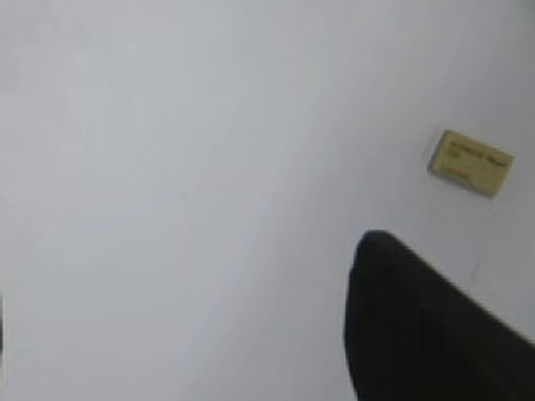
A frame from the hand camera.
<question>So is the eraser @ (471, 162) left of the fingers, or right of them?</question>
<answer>Right.</answer>
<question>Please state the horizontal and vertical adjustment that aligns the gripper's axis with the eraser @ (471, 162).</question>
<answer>14.2 cm right, 8.0 cm down.</answer>
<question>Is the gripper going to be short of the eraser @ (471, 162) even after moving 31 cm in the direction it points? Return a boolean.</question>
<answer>False</answer>
